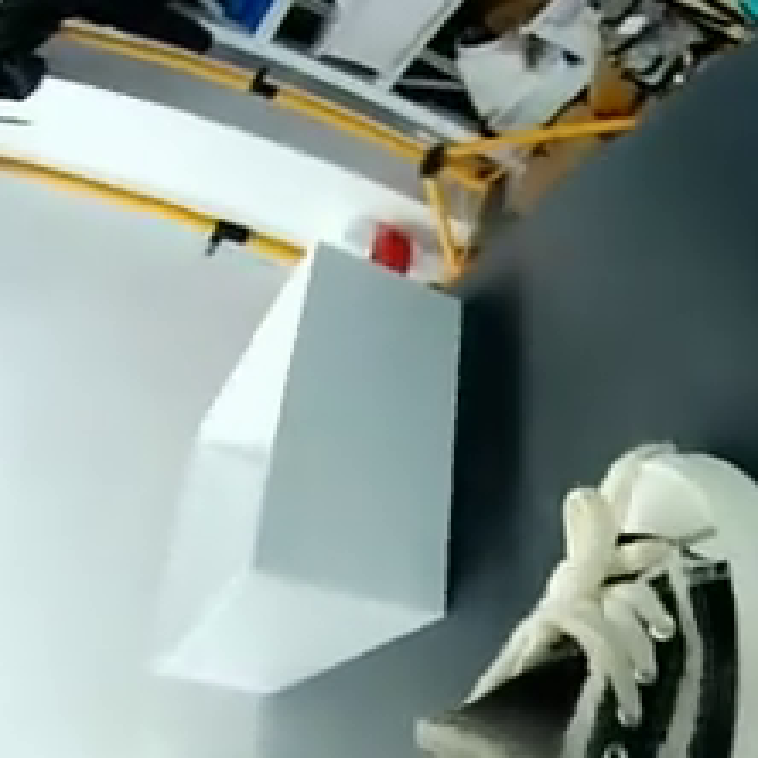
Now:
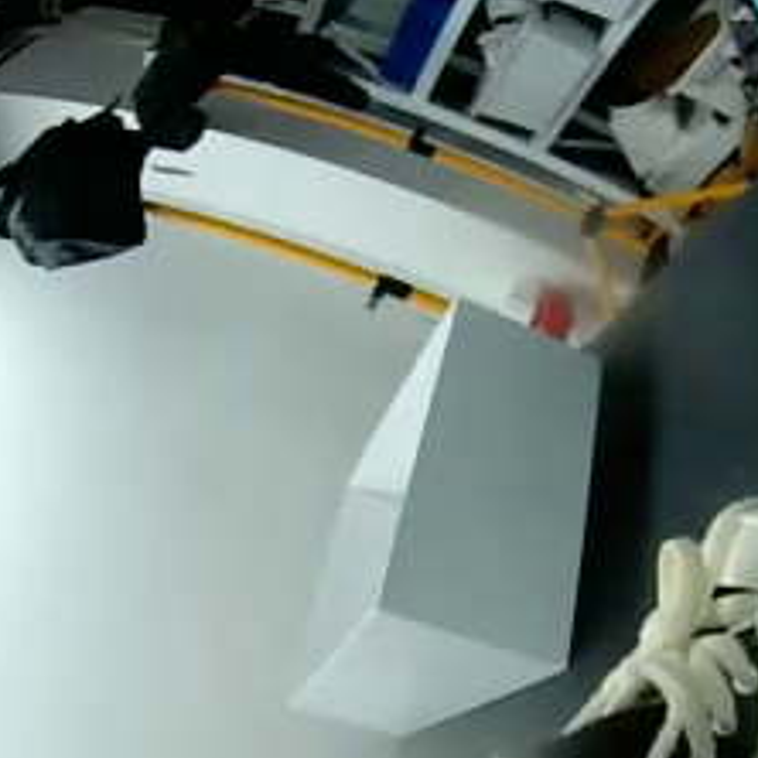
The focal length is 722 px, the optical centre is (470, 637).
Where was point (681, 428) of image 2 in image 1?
[554, 372]
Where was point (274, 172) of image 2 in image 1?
[114, 118]
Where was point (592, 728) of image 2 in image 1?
[511, 684]
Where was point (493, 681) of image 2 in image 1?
[366, 633]
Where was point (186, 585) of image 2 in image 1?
[30, 552]
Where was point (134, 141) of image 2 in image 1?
out of view
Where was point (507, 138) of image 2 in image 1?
[349, 77]
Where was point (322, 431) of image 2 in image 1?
[160, 382]
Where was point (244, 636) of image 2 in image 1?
[92, 600]
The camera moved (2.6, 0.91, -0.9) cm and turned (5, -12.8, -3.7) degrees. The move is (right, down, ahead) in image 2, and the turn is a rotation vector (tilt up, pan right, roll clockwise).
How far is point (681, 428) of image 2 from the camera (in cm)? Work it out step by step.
Same point in image 1: (554, 372)
Lens distortion: too large to triangulate
Depth ≈ 44.8 cm
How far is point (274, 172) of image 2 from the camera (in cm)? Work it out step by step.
Same point in image 1: (114, 118)
Lens distortion: too large to triangulate
Depth ≈ 179.4 cm
